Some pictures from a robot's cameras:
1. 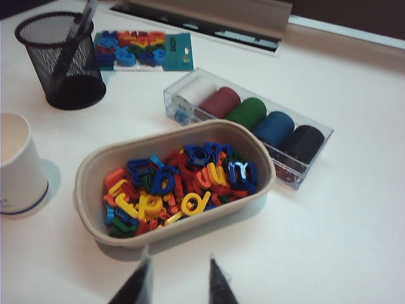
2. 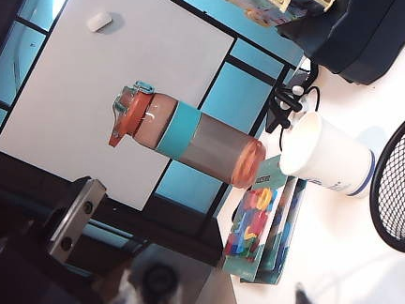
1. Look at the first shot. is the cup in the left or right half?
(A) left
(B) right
A
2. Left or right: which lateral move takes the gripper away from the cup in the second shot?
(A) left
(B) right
A
